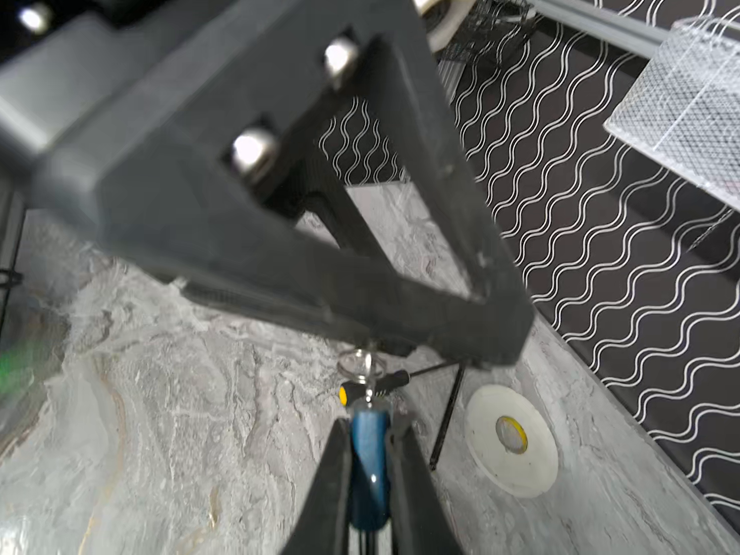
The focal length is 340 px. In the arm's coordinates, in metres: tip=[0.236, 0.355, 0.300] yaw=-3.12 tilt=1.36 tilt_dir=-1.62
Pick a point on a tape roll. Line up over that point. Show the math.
Tape roll: pixel (512, 444)
Where the gripper would land: (365, 437)
Gap right in the picture ≈ 0.269 m
Gap up in the picture ≈ 0.130 m, ignoring height (the point only appears below the landing spot because of the viewpoint)
Picture right, in the arm's axes = (cos(yaw), sin(yaw)) = (cos(-3.12), sin(-3.12)) = (-1.000, -0.022)
Picture up, in the arm's axes = (-sin(yaw), cos(yaw)) = (0.022, -1.000)
Move = gap right × picture right + gap up × picture up = 0.269 × (-1.000, -0.022) + 0.130 × (0.022, -1.000) = (-0.266, -0.136) m
Goal = tip + move = (0.236, 0.355) + (-0.266, -0.136) = (-0.030, 0.219) m
Length of the move = √((-0.266)² + (-0.136)²) = 0.299 m
Lined up before the move (within 0.02 m)? 0.299 ≥ 0.02, so no
